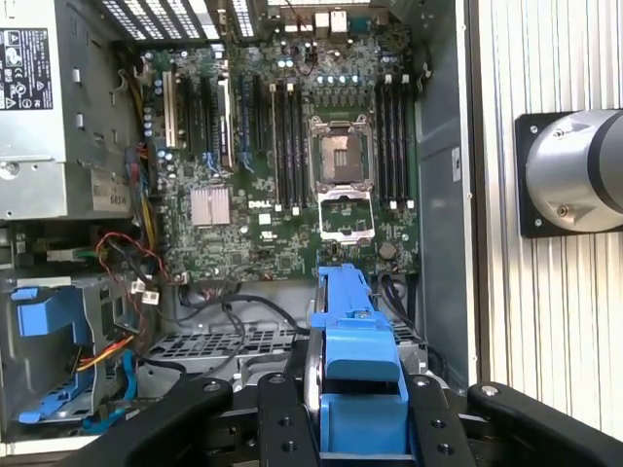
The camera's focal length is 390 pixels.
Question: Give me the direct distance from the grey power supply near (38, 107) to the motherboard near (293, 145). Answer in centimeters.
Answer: Close to 25.1 cm.

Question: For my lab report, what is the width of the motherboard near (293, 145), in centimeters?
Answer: Around 31.1 cm, I'd say.

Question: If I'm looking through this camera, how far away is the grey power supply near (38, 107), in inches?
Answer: 12.0 in or so.

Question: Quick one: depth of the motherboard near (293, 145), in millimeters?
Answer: Close to 460 mm.

